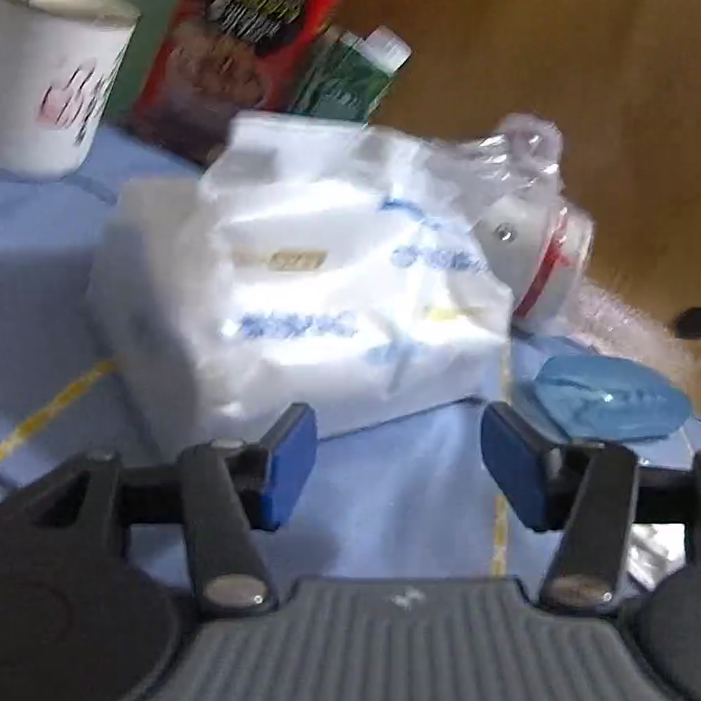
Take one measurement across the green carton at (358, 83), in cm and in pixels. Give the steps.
Physical span ≈ 5.1 cm
Edge pixels: (312, 58), (384, 97)
Span in pixels = √((384 - 312)² + (97 - 58)²) = 82 px
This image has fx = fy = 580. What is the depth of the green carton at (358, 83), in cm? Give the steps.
Depth = focal length × physical span / span in pixels = 580 × 5.1 / 82 = 36.1 cm
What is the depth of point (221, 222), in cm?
15.1
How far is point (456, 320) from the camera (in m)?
0.23
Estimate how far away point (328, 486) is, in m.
0.18
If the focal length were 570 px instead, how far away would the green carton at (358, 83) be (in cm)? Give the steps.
Depth = focal length × physical span / span in pixels = 570 × 5.1 / 82 = 35.5 cm
